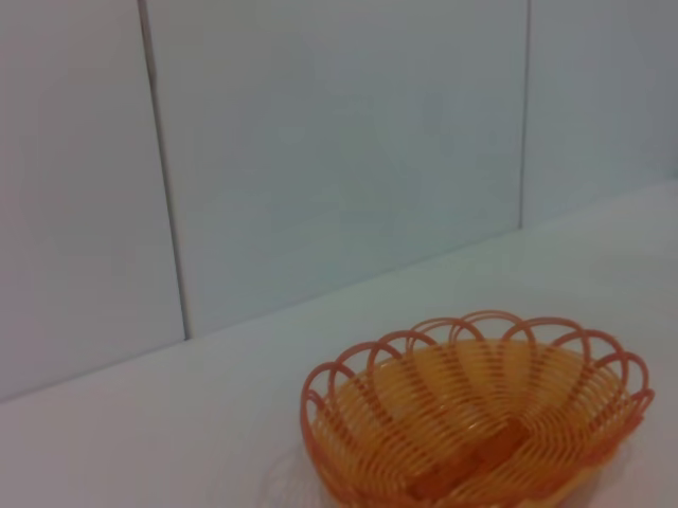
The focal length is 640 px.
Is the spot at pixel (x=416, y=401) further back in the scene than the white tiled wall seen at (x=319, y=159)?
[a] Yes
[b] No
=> [b]
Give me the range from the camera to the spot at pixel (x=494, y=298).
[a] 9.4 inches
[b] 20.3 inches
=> [b]
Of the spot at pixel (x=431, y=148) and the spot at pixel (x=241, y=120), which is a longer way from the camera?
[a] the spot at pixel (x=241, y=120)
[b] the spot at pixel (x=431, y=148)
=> [b]
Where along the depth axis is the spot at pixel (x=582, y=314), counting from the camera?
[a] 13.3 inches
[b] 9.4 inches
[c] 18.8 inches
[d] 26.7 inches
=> [c]
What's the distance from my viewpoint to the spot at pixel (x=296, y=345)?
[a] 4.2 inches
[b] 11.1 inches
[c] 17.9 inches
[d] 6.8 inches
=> [c]
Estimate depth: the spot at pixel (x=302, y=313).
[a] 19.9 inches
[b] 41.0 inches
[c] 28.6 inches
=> [a]
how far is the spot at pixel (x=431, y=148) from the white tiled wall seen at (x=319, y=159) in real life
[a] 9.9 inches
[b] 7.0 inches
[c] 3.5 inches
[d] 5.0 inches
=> [d]
